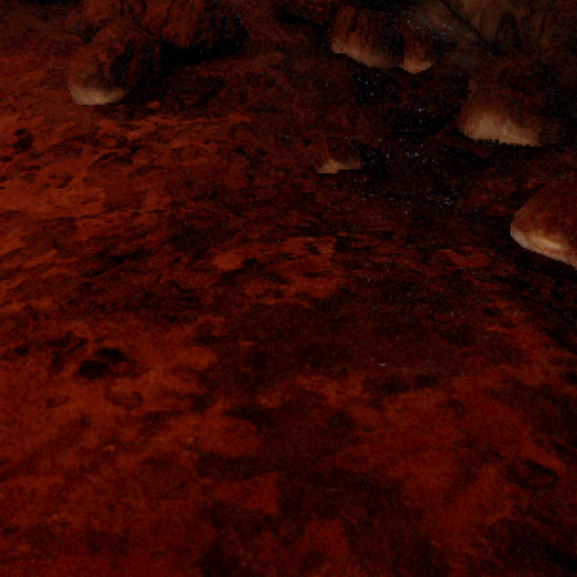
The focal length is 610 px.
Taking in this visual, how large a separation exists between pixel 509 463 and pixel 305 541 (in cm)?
21

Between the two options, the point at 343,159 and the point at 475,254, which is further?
the point at 343,159

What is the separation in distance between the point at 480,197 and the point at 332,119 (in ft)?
1.66

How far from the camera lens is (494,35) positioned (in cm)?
196

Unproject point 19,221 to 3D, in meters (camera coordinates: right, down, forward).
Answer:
(-0.52, -0.12, 1.31)

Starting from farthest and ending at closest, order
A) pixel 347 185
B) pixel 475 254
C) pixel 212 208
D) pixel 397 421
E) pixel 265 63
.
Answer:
1. pixel 265 63
2. pixel 347 185
3. pixel 212 208
4. pixel 475 254
5. pixel 397 421

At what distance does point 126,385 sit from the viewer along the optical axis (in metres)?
0.73

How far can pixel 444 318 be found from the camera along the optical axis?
2.67 feet

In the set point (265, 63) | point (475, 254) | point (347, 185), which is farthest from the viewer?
point (265, 63)

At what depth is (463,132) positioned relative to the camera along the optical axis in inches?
60.9

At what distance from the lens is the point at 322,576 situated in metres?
0.47

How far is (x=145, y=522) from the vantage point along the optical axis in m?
0.54

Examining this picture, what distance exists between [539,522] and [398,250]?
60cm

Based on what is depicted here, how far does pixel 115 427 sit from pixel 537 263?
0.71 m

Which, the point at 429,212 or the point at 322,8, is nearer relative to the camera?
the point at 429,212

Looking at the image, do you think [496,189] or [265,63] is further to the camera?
[265,63]

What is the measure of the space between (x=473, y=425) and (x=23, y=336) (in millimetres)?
609

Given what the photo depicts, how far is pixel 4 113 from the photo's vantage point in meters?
1.78

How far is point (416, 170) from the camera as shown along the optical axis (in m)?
1.40

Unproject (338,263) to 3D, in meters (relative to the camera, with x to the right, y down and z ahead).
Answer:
(0.08, -0.04, 0.97)

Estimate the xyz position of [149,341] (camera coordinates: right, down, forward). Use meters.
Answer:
(-0.17, 0.07, 0.82)

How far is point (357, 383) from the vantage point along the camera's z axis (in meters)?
0.68

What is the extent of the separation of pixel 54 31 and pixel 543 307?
207cm
